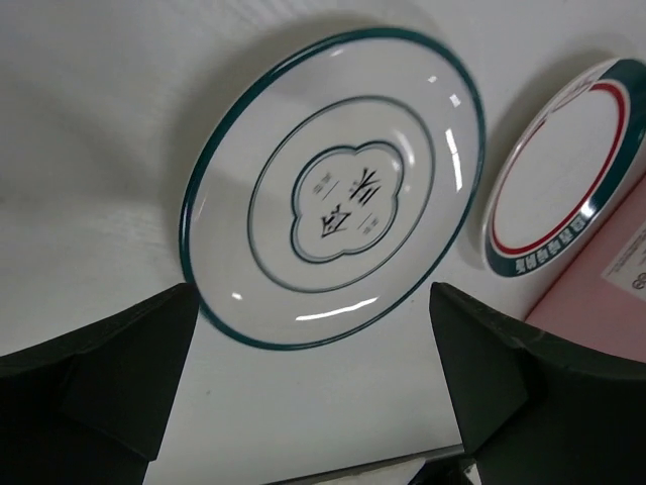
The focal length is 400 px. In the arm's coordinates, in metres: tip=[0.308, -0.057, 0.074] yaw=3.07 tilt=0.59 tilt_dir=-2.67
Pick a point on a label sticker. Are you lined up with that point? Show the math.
Label sticker: pixel (627, 270)
Going straight down, the gripper lands at: (251, 221)
Error right in the picture ~ 0.359 m
Error up in the picture ~ -0.141 m
Picture right, in the arm's axes = (cos(yaw), sin(yaw)) = (cos(3.07), sin(3.07)) = (-0.997, 0.072)
Picture up, in the arm's axes = (-sin(yaw), cos(yaw)) = (-0.072, -0.997)
Move = error right * picture right + error up * picture up = 0.359 * (-0.997, 0.072) + (-0.141) * (-0.072, -0.997) = (-0.348, 0.166) m
Goal = tip + move = (0.308, -0.057) + (-0.348, 0.166) = (-0.040, 0.109) m
Distance to move = sqrt((-0.348)**2 + 0.166**2) = 0.386 m
Lined up (within 0.02 m)? 0.386 >= 0.02, so no
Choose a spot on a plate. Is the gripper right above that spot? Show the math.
Plate: pixel (333, 182)
Going straight down, the gripper lands at: (251, 221)
Error right in the picture ~ 0.046 m
Error up in the picture ~ 0.010 m
Picture right, in the arm's axes = (cos(yaw), sin(yaw)) = (cos(3.07), sin(3.07)) = (-0.997, 0.072)
Picture up, in the arm's axes = (-sin(yaw), cos(yaw)) = (-0.072, -0.997)
Move = error right * picture right + error up * picture up = 0.046 * (-0.997, 0.072) + 0.010 * (-0.072, -0.997) = (-0.047, -0.007) m
Goal = tip + move = (0.308, -0.057) + (-0.047, -0.007) = (0.261, -0.064) m
Distance to move = sqrt((-0.047)**2 + (-0.007)**2) = 0.048 m
Lined up (within 0.02 m)? 0.048 >= 0.02, so no
